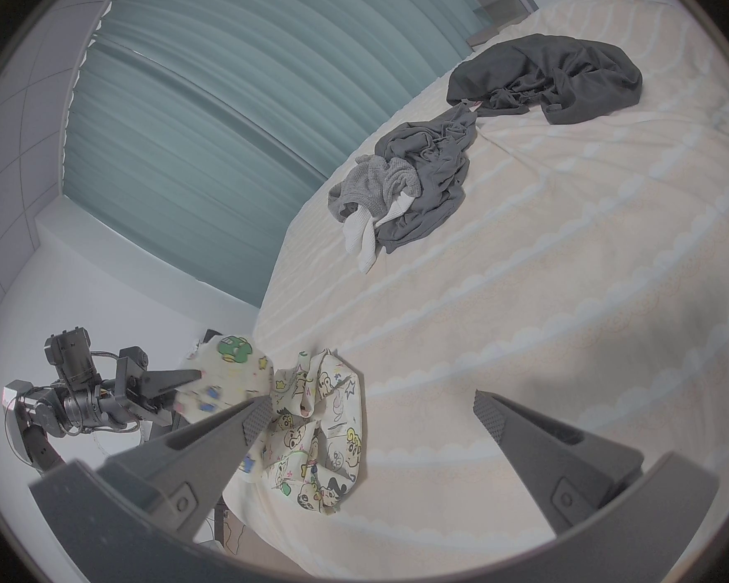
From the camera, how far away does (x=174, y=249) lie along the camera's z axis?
1.623 metres

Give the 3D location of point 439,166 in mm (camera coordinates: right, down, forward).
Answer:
(109, -183, 278)

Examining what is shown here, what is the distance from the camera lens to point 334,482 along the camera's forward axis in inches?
7.48

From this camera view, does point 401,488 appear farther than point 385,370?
No

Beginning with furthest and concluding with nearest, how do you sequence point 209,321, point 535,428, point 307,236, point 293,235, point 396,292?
point 209,321 > point 293,235 > point 307,236 > point 396,292 > point 535,428

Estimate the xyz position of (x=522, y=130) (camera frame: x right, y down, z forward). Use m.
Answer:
(0.246, -0.252, 0.237)

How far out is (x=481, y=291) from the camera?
0.204m

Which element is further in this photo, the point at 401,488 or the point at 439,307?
the point at 439,307

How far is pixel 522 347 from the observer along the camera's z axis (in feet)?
0.494

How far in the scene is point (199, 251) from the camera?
1691 millimetres

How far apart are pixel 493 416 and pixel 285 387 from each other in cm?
33.9

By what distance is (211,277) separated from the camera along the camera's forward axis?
1922 mm

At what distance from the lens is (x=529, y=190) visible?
0.200 metres

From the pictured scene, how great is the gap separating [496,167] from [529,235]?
141 millimetres

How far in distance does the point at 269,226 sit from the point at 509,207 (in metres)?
1.759

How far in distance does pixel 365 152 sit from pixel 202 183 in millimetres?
1320

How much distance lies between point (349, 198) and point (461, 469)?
0.393 meters

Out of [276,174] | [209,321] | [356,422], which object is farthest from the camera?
[209,321]

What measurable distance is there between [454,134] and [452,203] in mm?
164

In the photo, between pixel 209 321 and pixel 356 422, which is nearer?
pixel 356 422

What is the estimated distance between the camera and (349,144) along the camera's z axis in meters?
1.221

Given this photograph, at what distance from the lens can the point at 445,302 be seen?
0.232m

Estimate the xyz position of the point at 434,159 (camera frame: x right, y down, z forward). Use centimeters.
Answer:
(11.3, -21.5, 30.5)
